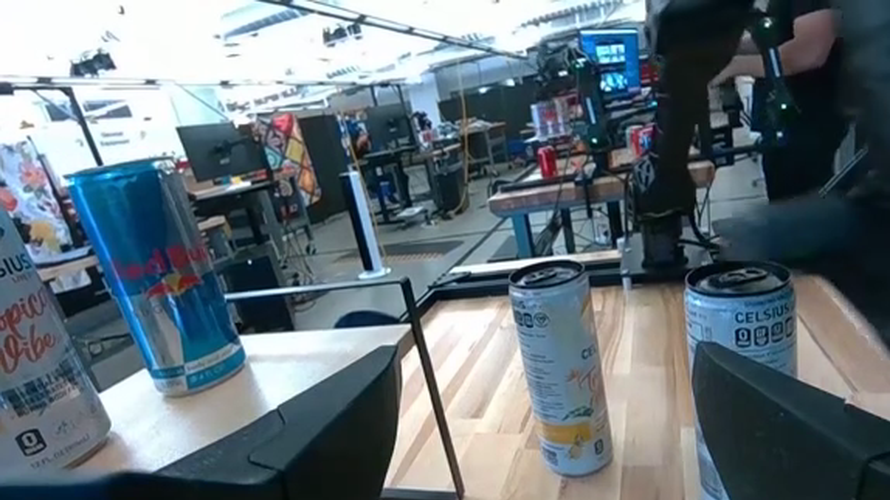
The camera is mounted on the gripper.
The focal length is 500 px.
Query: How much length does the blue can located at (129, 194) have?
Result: about 13.3 cm
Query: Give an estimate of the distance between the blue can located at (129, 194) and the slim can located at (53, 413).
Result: about 11.5 cm
